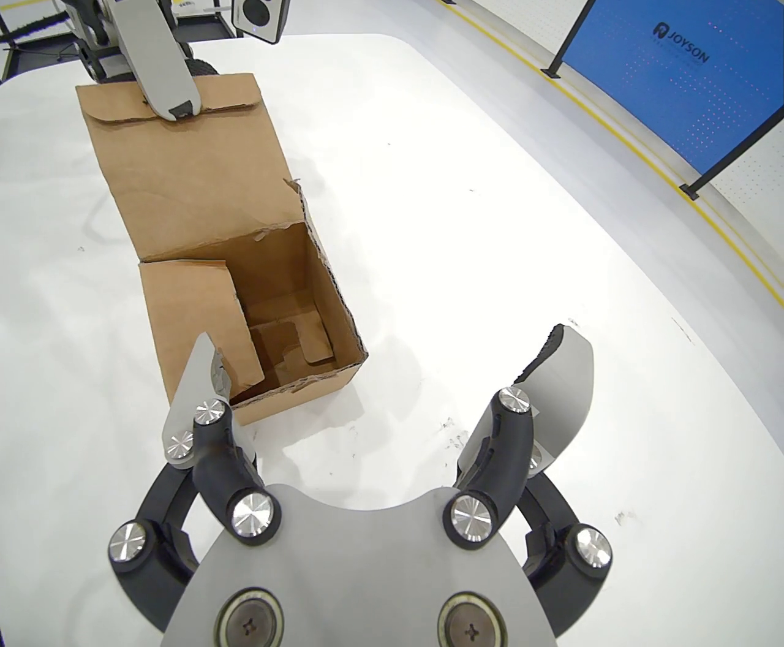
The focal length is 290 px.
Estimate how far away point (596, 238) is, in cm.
32.5
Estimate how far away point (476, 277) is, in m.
0.273
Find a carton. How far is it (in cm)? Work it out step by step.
Position in the image: (213, 209)
Edge pixels: (140, 262), (307, 212)
Span in the image = √((307 - 140)² + (262 - 212)²) = 174 px
Actual span ≈ 8.2 cm
Distance = focal length × actual span / span in the image = 290 × 8.2 / 174 = 13.7 cm
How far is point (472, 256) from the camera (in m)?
0.283
